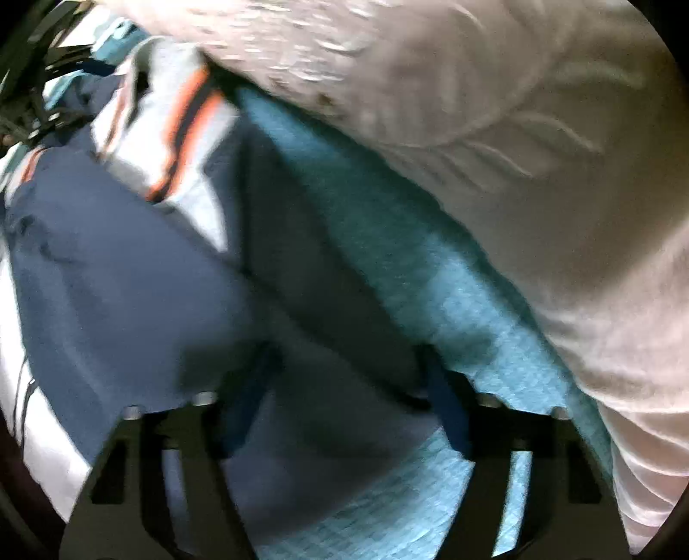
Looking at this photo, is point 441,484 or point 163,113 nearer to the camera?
point 441,484

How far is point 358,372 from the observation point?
9.7 cm

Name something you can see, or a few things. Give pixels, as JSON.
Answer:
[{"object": "pillow", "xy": [516, 151]}, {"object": "jacket", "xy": [108, 267]}]

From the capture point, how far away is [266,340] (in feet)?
0.321

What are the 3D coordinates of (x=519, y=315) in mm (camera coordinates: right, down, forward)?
(74, 14, 95)

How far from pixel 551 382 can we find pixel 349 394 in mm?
97

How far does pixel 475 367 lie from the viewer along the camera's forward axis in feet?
0.304

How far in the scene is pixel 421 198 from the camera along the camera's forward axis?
9.9cm

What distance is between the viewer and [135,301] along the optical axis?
3.66 inches

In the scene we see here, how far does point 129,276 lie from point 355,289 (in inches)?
4.11

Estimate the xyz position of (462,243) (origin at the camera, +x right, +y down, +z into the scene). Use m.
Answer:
(0.047, -0.015, 0.097)

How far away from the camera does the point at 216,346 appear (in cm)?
9.5

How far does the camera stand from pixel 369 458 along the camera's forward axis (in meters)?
0.089

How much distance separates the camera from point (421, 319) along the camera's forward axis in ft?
0.311

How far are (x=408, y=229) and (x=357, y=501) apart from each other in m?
0.116
